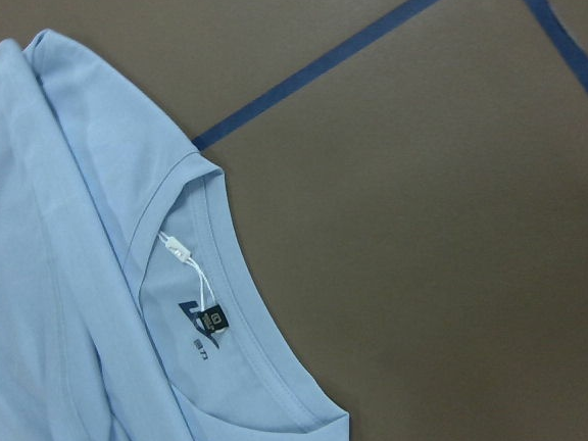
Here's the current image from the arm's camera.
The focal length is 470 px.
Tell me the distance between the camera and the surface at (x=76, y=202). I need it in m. Maybe 0.325m.
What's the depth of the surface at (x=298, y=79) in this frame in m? Estimated at 0.285m.
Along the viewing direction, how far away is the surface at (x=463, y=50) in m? Somewhere near 0.254m.
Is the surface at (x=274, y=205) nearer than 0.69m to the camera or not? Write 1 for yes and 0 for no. 1
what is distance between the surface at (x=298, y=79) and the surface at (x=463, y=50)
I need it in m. Estimated: 0.094m.
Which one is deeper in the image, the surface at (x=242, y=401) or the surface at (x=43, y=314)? The surface at (x=43, y=314) is the more distant one.
